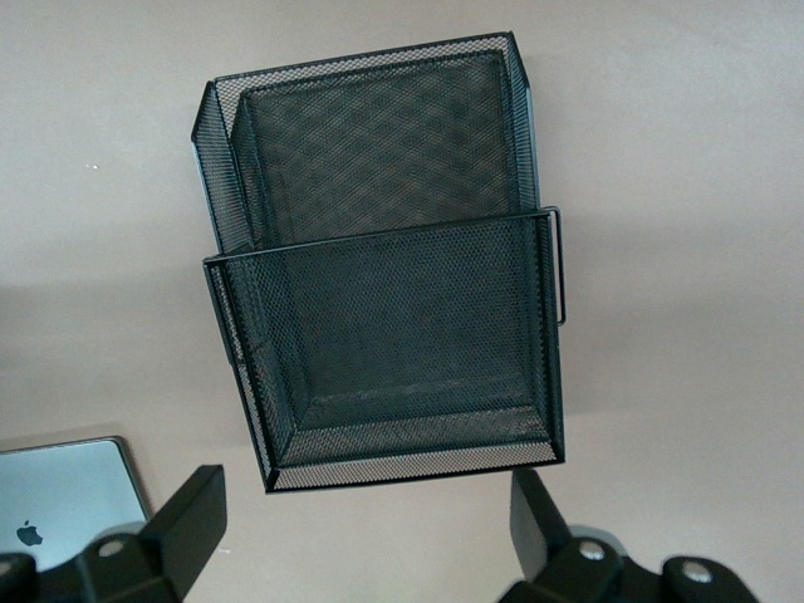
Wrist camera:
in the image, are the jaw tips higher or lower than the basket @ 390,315 lower
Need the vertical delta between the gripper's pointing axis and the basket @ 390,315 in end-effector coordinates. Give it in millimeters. up by 6
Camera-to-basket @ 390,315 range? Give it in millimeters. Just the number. 511
